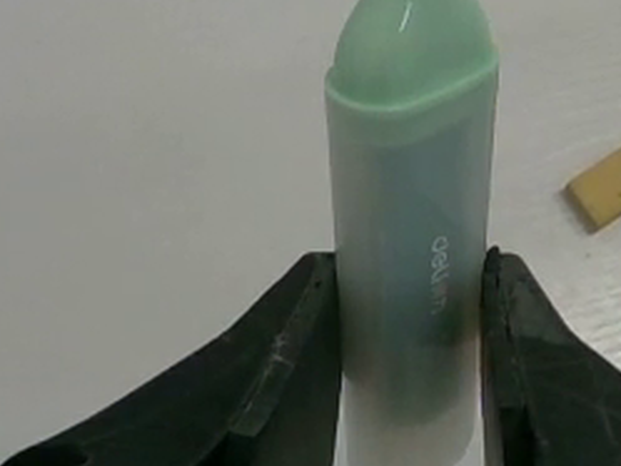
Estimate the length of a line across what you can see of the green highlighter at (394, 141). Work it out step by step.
True span ≈ 2.1 cm
Opposite edges: (331, 137), (492, 149)
Span in pixels = √((492 - 331)² + (149 - 137)²) = 161 px
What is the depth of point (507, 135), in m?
0.40
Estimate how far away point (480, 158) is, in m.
0.13
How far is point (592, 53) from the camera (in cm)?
40.8
